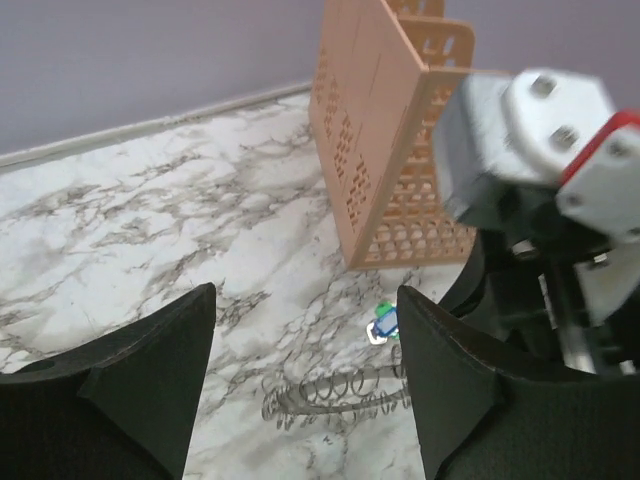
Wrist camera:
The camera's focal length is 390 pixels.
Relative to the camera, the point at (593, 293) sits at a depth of 125mm.
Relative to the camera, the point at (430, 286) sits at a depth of 504mm.
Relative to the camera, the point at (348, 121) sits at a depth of 460mm.
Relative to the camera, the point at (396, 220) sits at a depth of 432mm.
